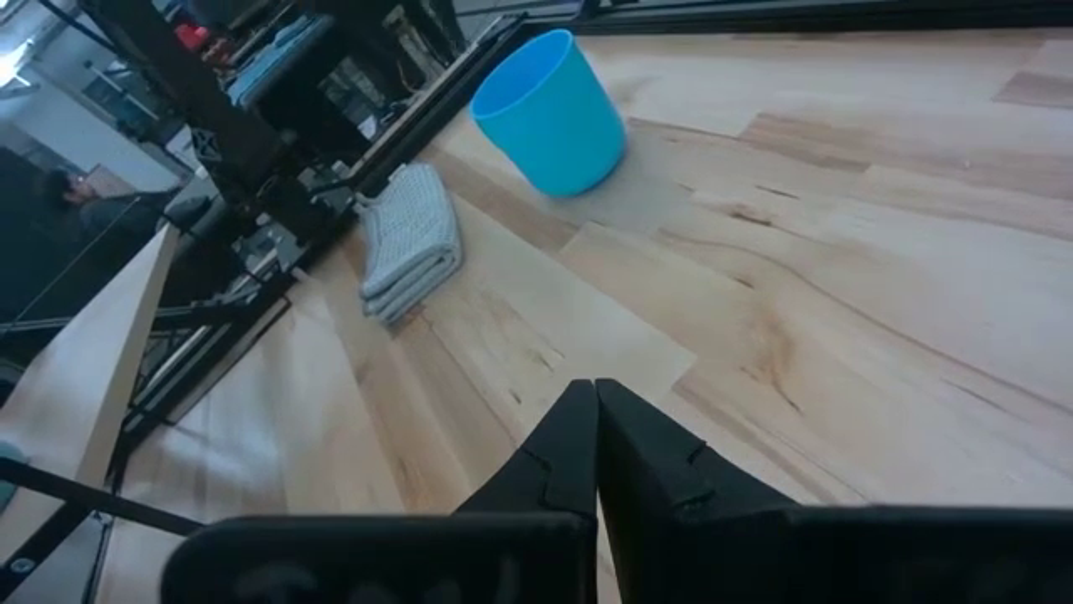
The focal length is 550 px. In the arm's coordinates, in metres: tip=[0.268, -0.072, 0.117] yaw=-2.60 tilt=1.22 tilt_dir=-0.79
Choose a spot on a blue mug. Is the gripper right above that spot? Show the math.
Blue mug: pixel (542, 109)
Spot straight below the gripper: (779, 590)
Error right in the picture ≈ -0.045 m
Error up in the picture ≈ 0.273 m
Picture right, in the arm's axes = (cos(yaw), sin(yaw)) = (cos(-2.60), sin(-2.60)) = (-0.857, -0.516)
Picture up, in the arm's axes = (-sin(yaw), cos(yaw)) = (0.516, -0.857)
Move = error right * picture right + error up * picture up = -0.045 * (-0.857, -0.516) + 0.273 * (0.516, -0.857) = (0.179, -0.211) m
Target = tip + move = (0.268, -0.072) + (0.179, -0.211) = (0.447, -0.283) m
Length of the move = sqrt(0.179^2 + (-0.211)^2) = 0.277 m
Lined up (within 0.02 m)? 0.277 >= 0.02, so no
